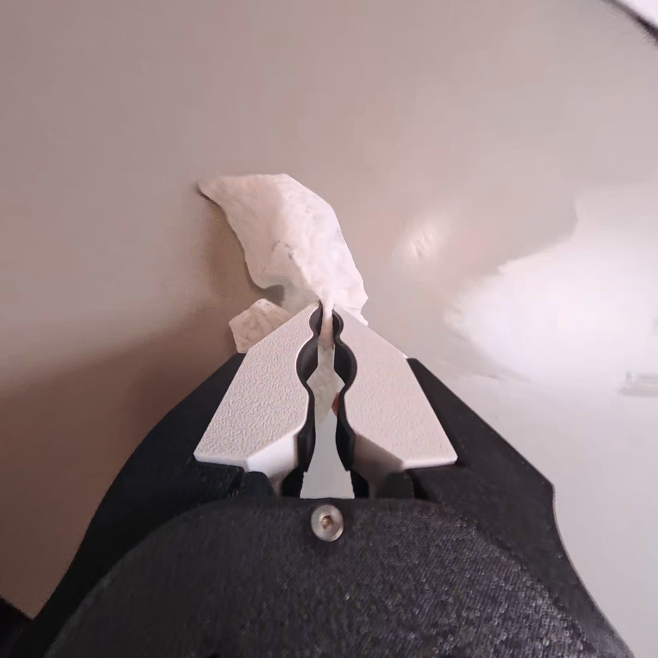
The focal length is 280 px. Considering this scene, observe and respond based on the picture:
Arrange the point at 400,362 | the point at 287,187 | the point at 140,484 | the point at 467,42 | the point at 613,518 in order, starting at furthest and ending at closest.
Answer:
the point at 613,518 → the point at 467,42 → the point at 287,187 → the point at 400,362 → the point at 140,484

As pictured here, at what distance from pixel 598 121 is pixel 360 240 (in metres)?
0.179

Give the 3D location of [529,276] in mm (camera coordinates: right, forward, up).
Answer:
(137, 189, 36)

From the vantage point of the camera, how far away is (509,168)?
183 mm

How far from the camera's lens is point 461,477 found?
6.0 cm

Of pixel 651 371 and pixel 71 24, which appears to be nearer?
pixel 71 24

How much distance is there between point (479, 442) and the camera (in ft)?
0.222

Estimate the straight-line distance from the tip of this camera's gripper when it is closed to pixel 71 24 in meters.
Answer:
0.227

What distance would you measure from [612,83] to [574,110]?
3.1 centimetres

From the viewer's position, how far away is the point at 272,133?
0.174 metres

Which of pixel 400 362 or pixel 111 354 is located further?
pixel 111 354

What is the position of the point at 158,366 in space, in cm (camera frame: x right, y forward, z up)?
(-11.1, 18.0, -2.5)

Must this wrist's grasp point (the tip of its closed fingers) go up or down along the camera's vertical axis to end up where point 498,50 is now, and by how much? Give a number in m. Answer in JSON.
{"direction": "up", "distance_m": 0.165}

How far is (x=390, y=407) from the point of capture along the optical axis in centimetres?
7.7

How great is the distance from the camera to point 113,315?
0.176 metres

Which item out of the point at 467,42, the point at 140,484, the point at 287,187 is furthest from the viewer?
the point at 467,42

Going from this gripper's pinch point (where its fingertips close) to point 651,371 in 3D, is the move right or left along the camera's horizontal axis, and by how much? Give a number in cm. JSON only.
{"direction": "right", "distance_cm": 23.0}

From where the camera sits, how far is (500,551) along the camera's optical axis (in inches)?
1.81

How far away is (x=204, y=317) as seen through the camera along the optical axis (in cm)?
17.9

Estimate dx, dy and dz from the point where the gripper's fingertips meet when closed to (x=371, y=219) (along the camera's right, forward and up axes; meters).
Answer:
(0.028, 0.028, 0.057)

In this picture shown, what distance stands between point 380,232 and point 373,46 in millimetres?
115

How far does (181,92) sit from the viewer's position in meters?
0.170

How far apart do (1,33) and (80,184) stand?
0.308 feet

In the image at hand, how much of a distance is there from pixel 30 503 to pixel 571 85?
447 millimetres

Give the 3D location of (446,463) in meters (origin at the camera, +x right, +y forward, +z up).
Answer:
(0.027, 0.063, -0.031)

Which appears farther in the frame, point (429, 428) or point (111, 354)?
point (111, 354)

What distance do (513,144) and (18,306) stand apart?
0.334 m
